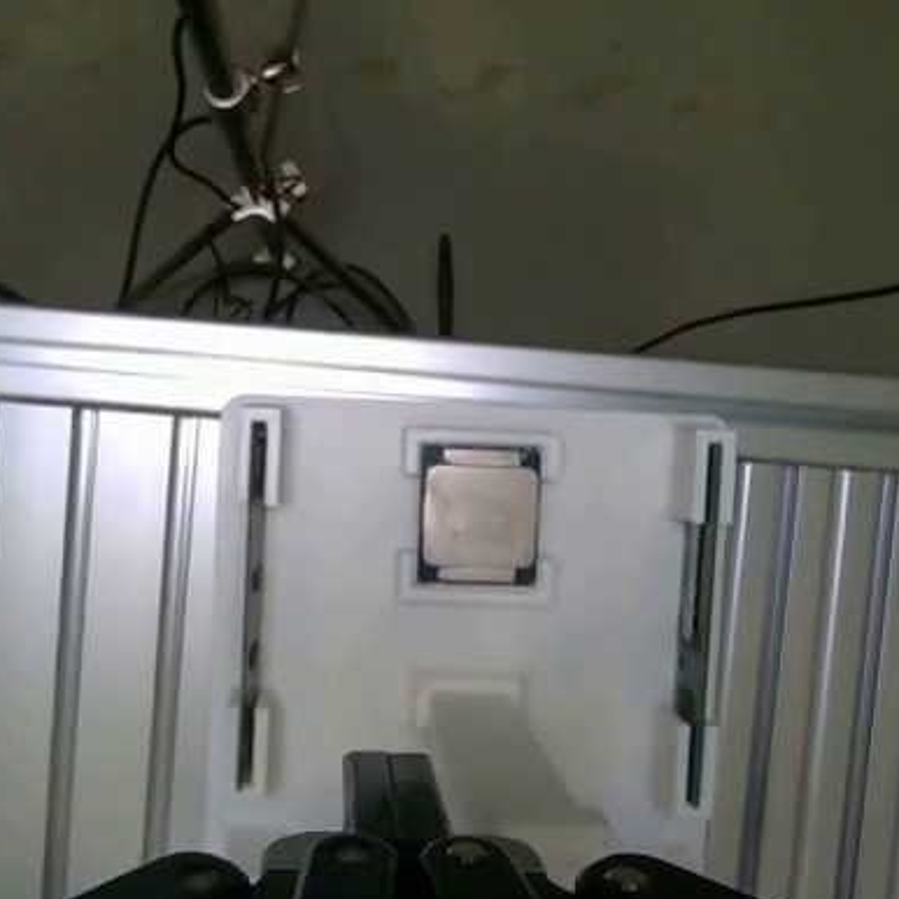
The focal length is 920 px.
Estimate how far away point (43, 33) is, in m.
1.200
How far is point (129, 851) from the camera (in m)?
0.365
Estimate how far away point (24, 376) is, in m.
0.359
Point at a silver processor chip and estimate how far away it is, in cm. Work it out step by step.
Pixel: (480, 492)
Edges: (476, 584), (481, 449)
Size in pixels = √((481 − 476)² + (584 − 449)²) = 135 px
Actual size ≈ 5.0 cm
Depth = focal length × actual size / size in pixels = 920 × 5.0 / 135 = 34.1 cm
